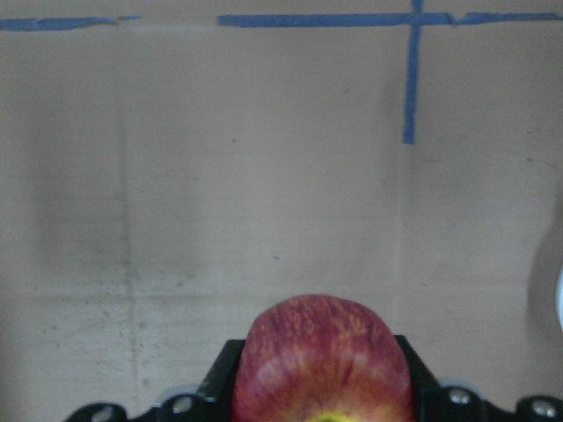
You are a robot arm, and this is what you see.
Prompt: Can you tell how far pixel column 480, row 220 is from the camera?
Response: 15.1 in

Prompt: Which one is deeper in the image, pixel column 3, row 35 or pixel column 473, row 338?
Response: pixel column 473, row 338

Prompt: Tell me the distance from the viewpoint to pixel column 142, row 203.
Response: 14.9 in

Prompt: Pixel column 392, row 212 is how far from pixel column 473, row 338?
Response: 6.0 in

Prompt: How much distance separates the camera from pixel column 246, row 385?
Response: 4.9 in

